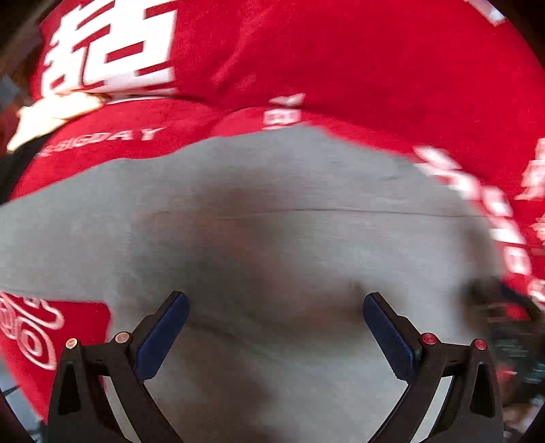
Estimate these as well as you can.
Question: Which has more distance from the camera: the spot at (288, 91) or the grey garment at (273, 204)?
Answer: the spot at (288, 91)

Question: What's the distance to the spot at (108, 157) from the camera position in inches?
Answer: 6.6 inches

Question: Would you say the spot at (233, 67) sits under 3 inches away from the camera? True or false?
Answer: false

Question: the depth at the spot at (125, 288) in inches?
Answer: 4.3 inches

